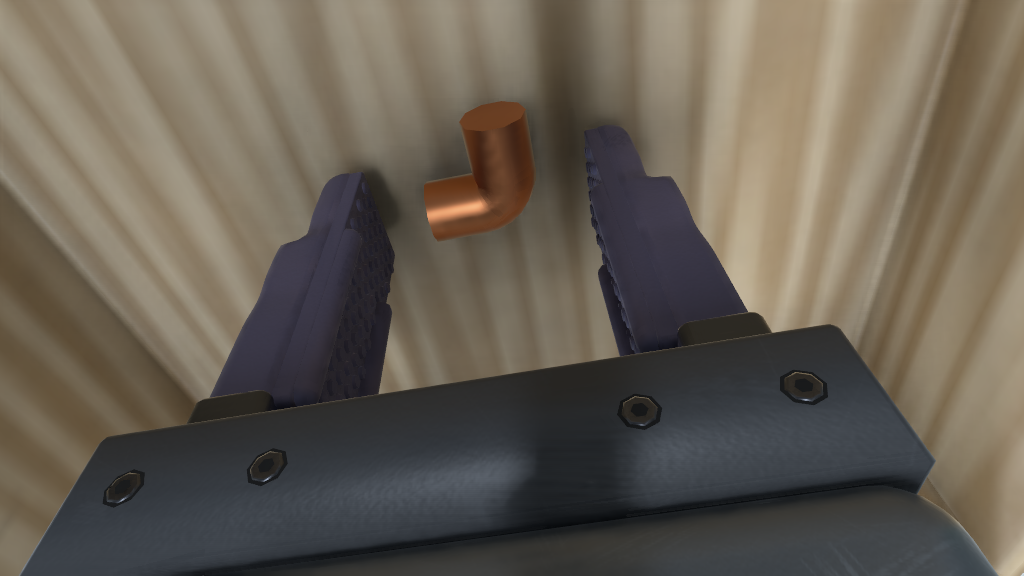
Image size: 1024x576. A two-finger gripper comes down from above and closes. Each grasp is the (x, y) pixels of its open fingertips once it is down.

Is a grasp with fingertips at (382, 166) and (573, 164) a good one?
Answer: Yes

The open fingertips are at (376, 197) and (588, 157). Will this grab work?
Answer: Yes

